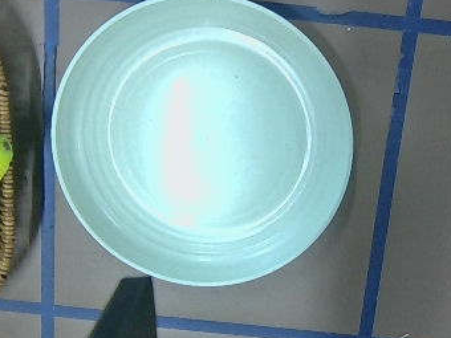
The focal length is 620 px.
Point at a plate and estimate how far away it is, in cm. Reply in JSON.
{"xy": [203, 127], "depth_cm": 42.2}
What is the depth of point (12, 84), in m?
0.42
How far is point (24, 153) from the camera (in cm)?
43.6
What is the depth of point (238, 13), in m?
0.39
